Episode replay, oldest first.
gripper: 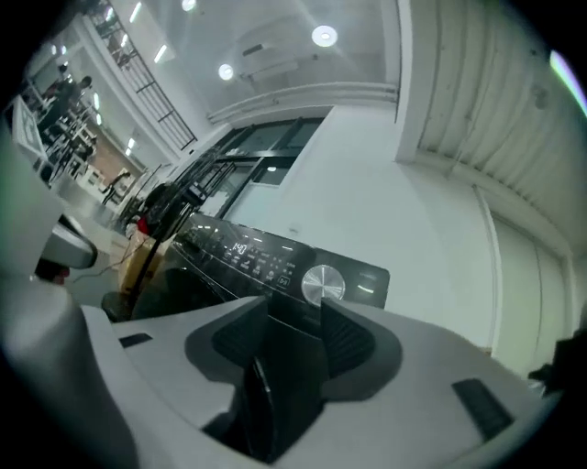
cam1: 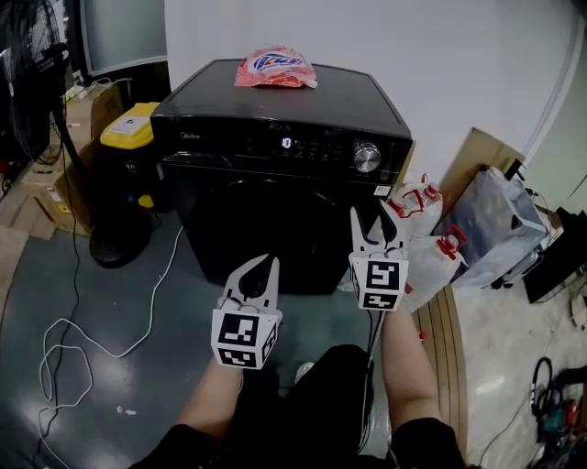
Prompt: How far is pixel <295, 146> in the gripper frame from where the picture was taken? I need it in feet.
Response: 8.5

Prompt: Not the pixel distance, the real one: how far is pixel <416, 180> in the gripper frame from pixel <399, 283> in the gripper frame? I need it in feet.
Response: 3.5

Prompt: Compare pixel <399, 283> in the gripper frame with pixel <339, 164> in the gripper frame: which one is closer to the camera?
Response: pixel <399, 283> in the gripper frame

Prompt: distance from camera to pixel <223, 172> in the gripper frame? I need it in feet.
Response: 8.3

